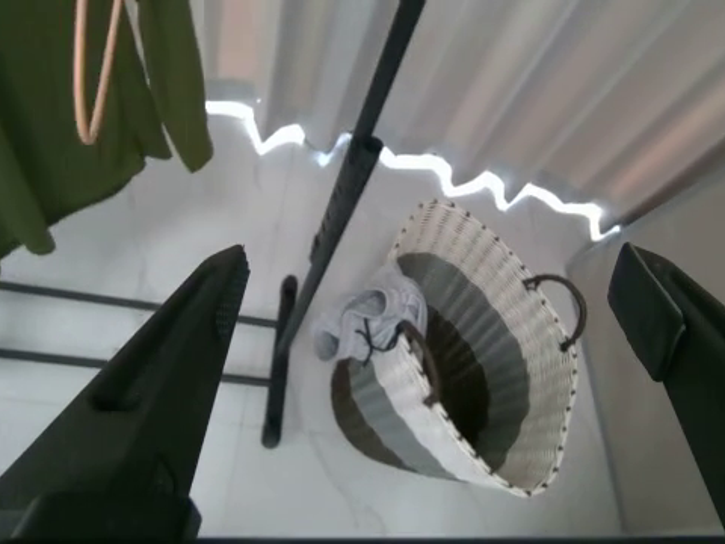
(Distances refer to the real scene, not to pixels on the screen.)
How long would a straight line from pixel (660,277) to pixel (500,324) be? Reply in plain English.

That's roughly 0.88 m.

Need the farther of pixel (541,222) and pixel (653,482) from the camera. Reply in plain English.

Pixel (541,222) sits farther back.

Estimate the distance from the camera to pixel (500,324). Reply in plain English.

Roughly 1.02 m.

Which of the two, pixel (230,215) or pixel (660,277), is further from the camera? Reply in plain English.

pixel (230,215)

